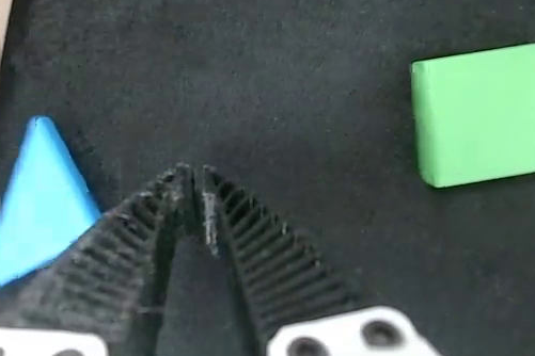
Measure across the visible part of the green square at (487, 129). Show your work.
Physical size: about 3.5 cm
Opposite edges: (476, 52), (495, 180)
Apparent size = sqrt((495 - 476)^2 + (180 - 52)^2) = 129 px
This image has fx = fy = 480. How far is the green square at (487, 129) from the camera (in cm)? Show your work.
Distance from the camera = focal length * physical size / apparent size = 480 * 3.5 / 129 = 13.0 cm
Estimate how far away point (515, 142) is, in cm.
13.2
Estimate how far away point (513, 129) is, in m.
0.13
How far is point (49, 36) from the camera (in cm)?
13.0
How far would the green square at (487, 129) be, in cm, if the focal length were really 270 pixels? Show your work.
Distance from the camera = focal length * physical size / apparent size = 270 * 3.5 / 129 = 7.3 cm
